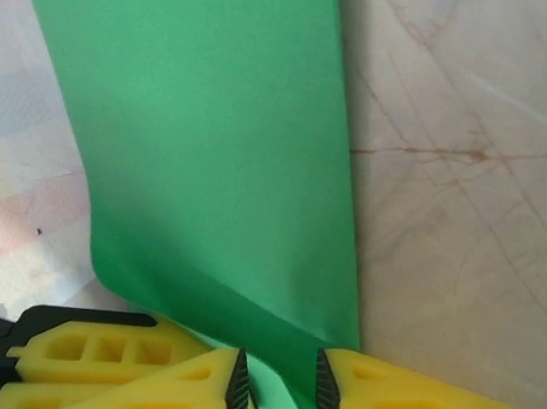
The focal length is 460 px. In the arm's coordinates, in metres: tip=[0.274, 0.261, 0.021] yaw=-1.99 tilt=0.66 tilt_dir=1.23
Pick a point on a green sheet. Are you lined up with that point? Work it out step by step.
Green sheet: pixel (192, 26)
Going straight down, the gripper lands at: (312, 339)
Gap right in the image ≈ -0.029 m
Gap up in the image ≈ 0.063 m
Image right, in the arm's axes = (cos(yaw), sin(yaw)) = (cos(-1.99), sin(-1.99)) = (-0.407, -0.913)
Image up, in the arm's axes = (-sin(yaw), cos(yaw)) = (0.913, -0.407)
Move = gap right * image right + gap up * image up = -0.029 * (-0.407, -0.913) + 0.063 * (0.913, -0.407) = (0.069, 0.001) m
New position = tip + move = (0.274, 0.261) + (0.069, 0.001) = (0.343, 0.262) m
Distance to move = sqrt(0.069^2 + 0.001^2) = 0.069 m
Lined up (within 0.02 m)? 0.069 >= 0.02, so no
